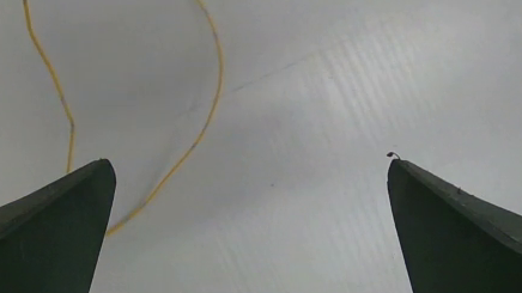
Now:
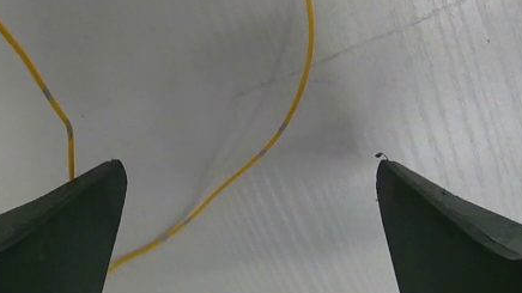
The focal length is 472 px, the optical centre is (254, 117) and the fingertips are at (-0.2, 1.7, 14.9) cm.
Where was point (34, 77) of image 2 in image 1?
[56, 87]
